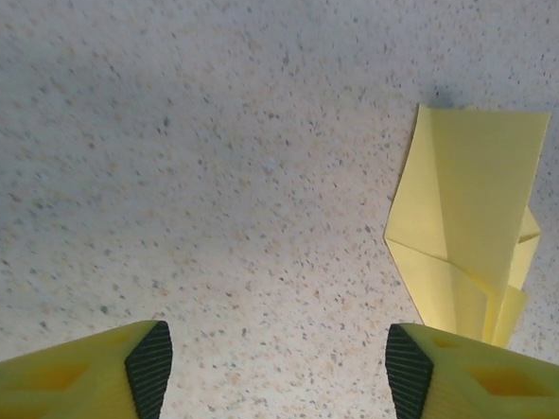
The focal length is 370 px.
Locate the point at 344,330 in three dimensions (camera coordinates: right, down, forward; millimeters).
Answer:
(39, 72, 219)

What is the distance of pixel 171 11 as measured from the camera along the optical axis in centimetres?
21.6

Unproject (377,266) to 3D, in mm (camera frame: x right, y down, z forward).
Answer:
(61, 35, 231)

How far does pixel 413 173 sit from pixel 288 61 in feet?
0.364

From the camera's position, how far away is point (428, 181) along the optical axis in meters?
0.250

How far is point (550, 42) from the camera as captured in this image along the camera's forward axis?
0.301 metres

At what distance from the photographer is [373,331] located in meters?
0.224

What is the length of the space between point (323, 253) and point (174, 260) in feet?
0.284

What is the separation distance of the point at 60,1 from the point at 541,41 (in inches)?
13.80

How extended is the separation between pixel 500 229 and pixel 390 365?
156 millimetres

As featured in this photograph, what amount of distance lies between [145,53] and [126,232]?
10.3 cm

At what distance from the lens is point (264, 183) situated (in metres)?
0.217

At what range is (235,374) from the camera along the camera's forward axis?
0.199 meters

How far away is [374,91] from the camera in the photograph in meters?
0.247

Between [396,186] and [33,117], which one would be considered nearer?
[33,117]

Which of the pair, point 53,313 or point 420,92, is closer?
point 53,313

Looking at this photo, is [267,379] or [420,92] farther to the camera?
[420,92]

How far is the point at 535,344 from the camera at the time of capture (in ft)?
0.840

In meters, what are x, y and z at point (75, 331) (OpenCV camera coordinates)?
(-0.101, 0.060, 0.180)

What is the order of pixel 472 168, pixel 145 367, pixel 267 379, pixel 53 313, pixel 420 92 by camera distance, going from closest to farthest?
1. pixel 145 367
2. pixel 53 313
3. pixel 267 379
4. pixel 472 168
5. pixel 420 92

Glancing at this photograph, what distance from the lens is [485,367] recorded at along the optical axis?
0.226 ft

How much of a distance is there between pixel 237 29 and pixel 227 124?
0.205 ft

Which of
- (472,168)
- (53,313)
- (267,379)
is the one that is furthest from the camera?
(472,168)
